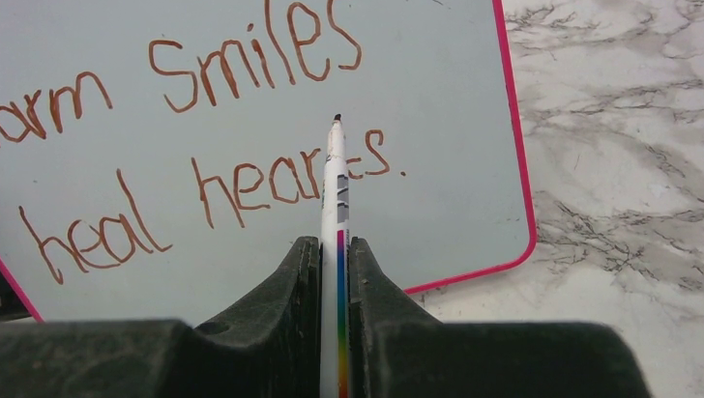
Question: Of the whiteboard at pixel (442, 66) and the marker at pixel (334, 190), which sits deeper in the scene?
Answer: the whiteboard

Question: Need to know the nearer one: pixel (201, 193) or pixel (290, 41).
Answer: pixel (290, 41)

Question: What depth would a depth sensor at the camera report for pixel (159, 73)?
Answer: 28.0 centimetres

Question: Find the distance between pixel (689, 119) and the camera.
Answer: 39.3 centimetres

